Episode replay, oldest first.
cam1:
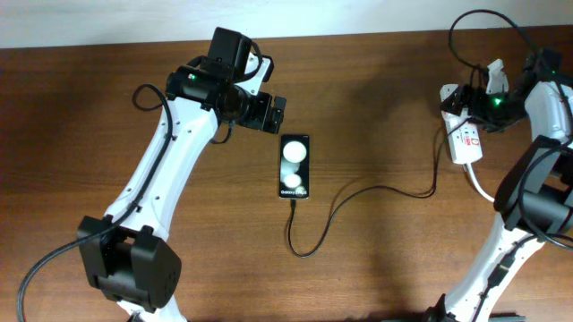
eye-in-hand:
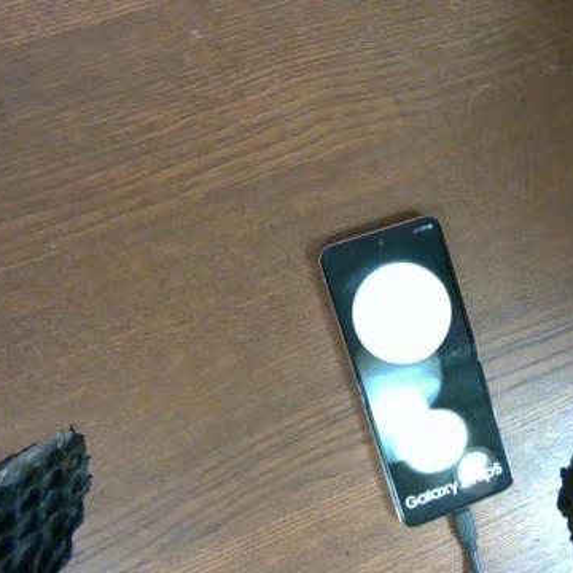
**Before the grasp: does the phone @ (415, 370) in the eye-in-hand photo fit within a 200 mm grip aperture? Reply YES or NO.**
YES

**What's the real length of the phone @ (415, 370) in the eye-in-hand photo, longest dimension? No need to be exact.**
My estimate is 164 mm.

